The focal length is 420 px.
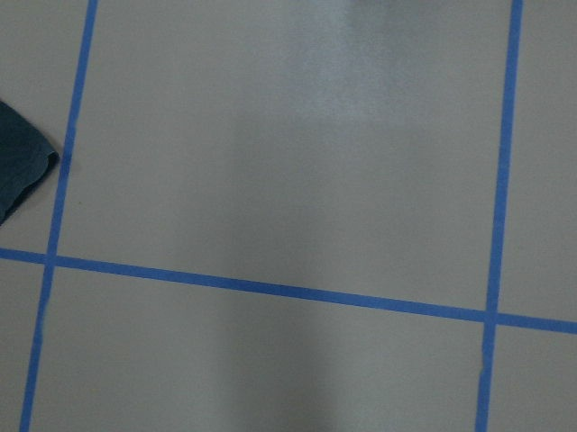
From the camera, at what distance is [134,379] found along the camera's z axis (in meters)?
0.377

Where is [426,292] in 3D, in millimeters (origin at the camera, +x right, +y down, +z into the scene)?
(119, 67, 361)

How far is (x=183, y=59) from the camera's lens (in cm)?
39.6

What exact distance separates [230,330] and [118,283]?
4.44 inches

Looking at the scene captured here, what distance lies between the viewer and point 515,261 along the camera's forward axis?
0.357 m

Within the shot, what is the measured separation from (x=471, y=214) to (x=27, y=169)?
16.20 inches

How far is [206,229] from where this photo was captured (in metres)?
0.381

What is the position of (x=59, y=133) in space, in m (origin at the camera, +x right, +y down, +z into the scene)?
(-0.223, -0.078, 0.402)

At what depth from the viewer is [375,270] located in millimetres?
366

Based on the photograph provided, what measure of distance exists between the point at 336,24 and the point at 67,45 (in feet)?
0.864

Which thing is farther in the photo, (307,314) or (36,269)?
(36,269)

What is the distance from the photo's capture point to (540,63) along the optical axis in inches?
14.46

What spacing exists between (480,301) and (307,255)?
0.153m

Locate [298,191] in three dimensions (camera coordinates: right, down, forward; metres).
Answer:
(0.008, -0.021, 0.376)

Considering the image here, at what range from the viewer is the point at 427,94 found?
1.224ft

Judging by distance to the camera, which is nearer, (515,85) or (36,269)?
(515,85)

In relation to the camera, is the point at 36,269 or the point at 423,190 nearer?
the point at 423,190

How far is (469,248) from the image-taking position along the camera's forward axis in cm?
36.1

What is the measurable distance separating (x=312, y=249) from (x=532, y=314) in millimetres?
194

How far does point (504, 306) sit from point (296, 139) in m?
0.232

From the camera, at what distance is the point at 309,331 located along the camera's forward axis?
0.367m
